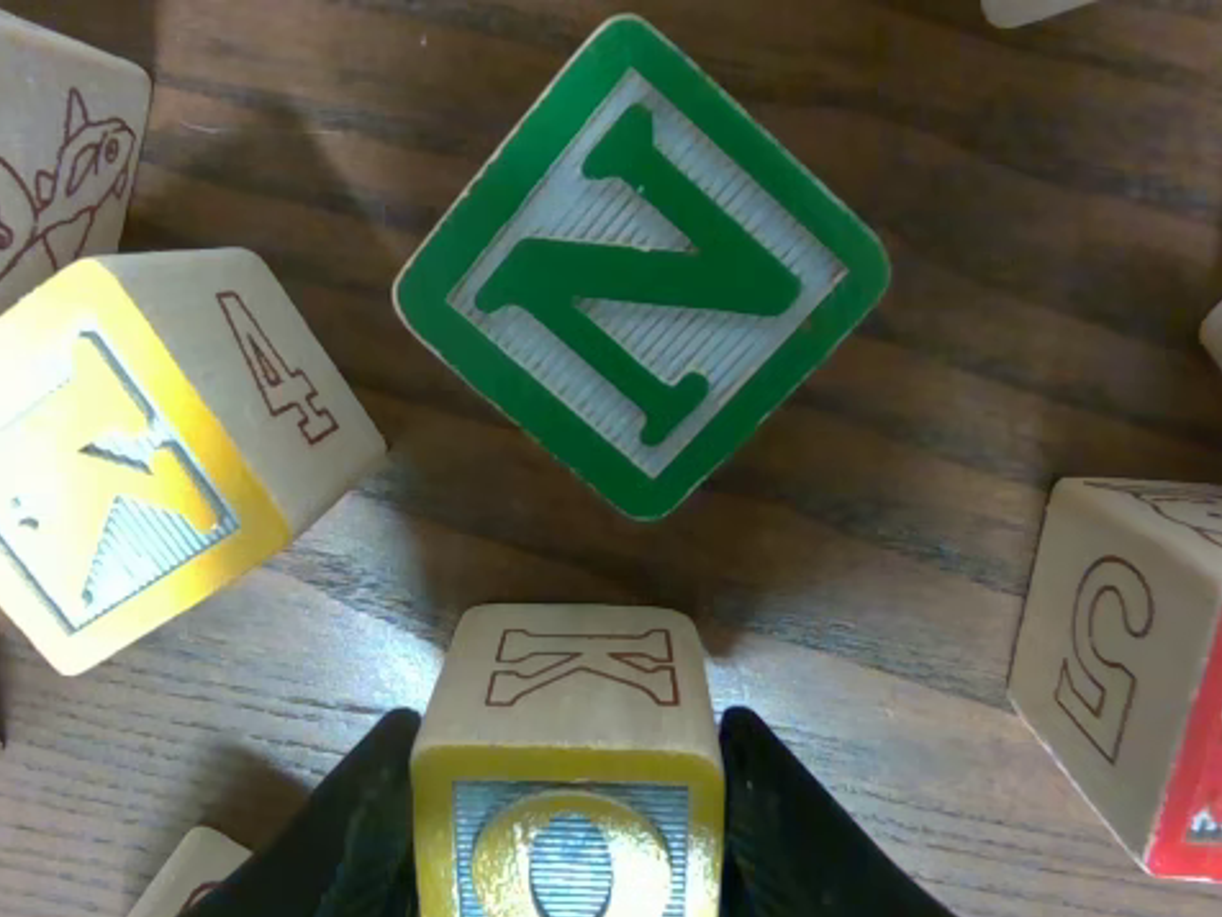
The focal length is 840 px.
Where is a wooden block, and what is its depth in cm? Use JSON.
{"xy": [134, 435], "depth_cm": 7.3}
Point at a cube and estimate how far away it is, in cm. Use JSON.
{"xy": [1192, 666], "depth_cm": 7.2}
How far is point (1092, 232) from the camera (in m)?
0.089
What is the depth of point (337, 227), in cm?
9.6
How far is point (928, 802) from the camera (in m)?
0.110
